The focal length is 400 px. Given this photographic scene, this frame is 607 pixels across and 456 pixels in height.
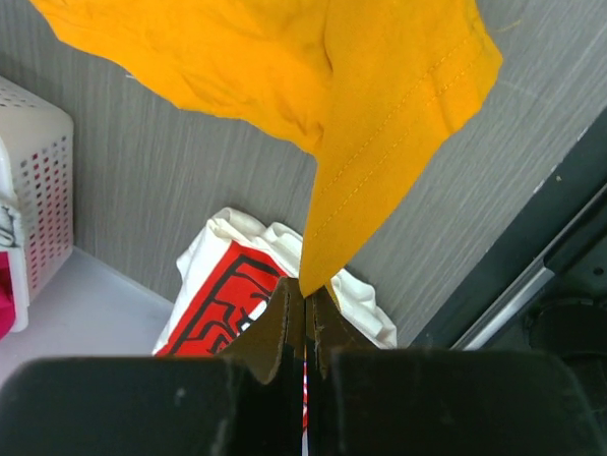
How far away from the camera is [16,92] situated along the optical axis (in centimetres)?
37.6

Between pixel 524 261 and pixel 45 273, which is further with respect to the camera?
pixel 45 273

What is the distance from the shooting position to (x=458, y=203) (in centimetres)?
29.8

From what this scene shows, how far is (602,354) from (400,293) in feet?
0.531

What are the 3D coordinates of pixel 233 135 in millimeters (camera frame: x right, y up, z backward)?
(-59, 78, -341)

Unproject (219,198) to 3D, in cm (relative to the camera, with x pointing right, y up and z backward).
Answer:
(-8.0, 2.7, -38.0)

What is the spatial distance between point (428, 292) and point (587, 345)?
0.410ft

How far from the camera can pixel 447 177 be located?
29.2 cm

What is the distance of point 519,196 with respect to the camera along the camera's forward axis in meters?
0.280

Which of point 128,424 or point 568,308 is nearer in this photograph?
point 128,424

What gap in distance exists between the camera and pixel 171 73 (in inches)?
11.65

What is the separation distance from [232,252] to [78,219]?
240 millimetres

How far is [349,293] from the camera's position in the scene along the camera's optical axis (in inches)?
14.18

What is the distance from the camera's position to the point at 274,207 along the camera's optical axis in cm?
36.1

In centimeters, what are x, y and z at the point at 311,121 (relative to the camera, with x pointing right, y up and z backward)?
(0.6, 7.7, -29.2)

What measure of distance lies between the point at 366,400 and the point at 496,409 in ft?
0.034

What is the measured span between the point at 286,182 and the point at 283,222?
0.132 feet

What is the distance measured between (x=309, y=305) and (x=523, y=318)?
28.0 centimetres

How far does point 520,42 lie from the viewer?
238 mm

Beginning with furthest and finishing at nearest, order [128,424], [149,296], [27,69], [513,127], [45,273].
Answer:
[149,296] → [45,273] → [27,69] → [513,127] → [128,424]

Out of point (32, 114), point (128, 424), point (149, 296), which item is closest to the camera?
point (128, 424)

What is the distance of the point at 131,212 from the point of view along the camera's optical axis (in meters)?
0.433

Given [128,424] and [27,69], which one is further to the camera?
[27,69]
